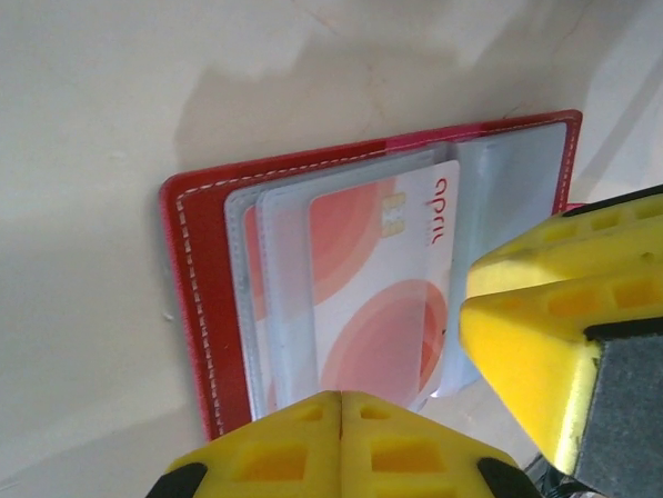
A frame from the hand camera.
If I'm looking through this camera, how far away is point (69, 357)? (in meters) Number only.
0.086
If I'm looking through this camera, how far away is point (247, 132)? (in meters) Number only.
0.093
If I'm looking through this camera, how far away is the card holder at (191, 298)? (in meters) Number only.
0.091
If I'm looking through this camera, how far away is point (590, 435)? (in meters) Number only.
0.087
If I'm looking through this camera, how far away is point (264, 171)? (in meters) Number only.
0.096
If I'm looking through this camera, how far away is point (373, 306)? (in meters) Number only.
0.121
